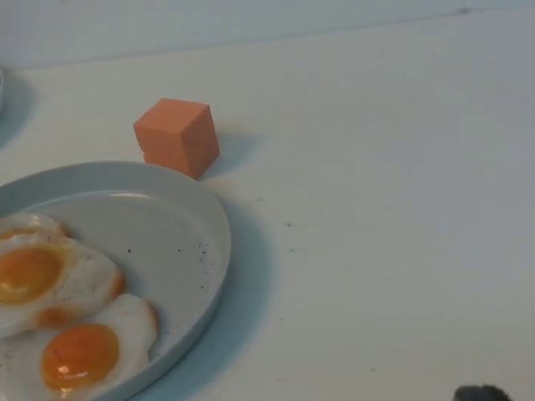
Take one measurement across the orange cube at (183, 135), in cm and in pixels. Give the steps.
Actual span ≈ 5.8 cm
Edges: (137, 120), (218, 147)
Span in pixels = √((218 − 137)² + (147 − 120)²) = 85 px
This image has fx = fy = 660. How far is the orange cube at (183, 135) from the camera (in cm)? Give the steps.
Depth = focal length × actual span / span in pixels = 660 × 5.8 / 85 = 45.0 cm
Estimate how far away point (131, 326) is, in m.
0.343
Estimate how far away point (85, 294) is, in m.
0.370
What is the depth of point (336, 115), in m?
0.496
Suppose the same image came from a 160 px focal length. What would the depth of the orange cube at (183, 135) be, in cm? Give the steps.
Depth = focal length × actual span / span in pixels = 160 × 5.8 / 85 = 10.9 cm
